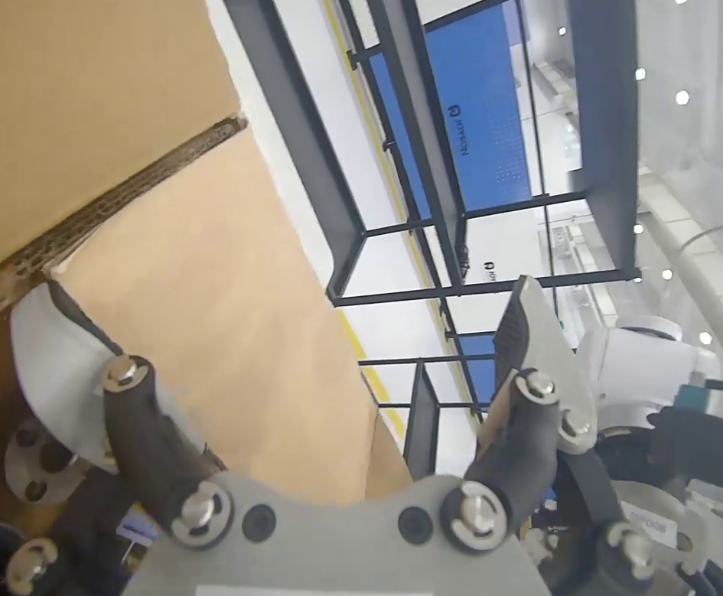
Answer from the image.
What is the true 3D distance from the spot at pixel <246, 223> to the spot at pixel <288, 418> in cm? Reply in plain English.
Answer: The straight-line distance between the spot at pixel <246, 223> and the spot at pixel <288, 418> is 10 centimeters.
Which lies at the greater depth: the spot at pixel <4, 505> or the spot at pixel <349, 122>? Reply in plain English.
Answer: Out of the spot at pixel <4, 505> and the spot at pixel <349, 122>, the one further from the camera is the spot at pixel <349, 122>.
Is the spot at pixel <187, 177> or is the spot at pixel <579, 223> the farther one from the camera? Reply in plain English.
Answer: Between the spot at pixel <579, 223> and the spot at pixel <187, 177>, the one that lies farther from the camera is the spot at pixel <579, 223>.
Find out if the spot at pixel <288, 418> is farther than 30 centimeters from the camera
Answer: No
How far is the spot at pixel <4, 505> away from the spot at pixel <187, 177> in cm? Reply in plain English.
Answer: The spot at pixel <4, 505> and the spot at pixel <187, 177> are 20 centimeters apart.
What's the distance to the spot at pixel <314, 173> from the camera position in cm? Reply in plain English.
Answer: Seen from the camera, the spot at pixel <314, 173> lies at a depth of 104 centimeters.
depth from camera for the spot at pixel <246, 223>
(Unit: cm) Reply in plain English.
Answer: The spot at pixel <246, 223> has a depth from the camera of 16 centimeters.
